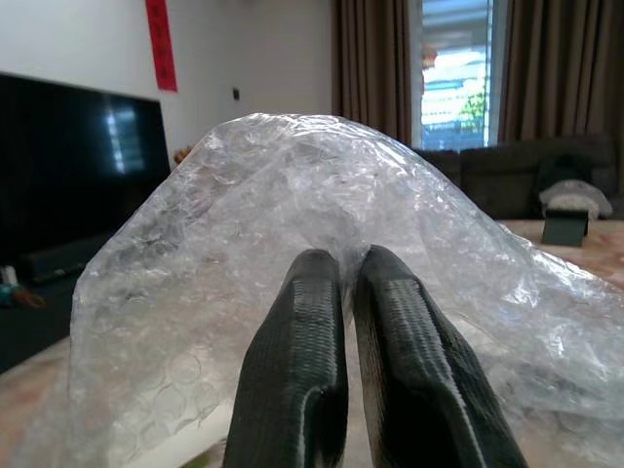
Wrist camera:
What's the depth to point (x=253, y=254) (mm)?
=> Estimated at 117 mm.
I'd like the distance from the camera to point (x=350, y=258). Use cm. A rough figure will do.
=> It's 10 cm away.
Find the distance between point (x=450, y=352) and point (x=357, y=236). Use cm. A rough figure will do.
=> 5 cm or so.
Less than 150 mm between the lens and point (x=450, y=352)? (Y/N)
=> Y
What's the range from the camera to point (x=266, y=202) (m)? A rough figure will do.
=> Depth: 0.12 m.
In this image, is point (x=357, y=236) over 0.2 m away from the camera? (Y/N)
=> N
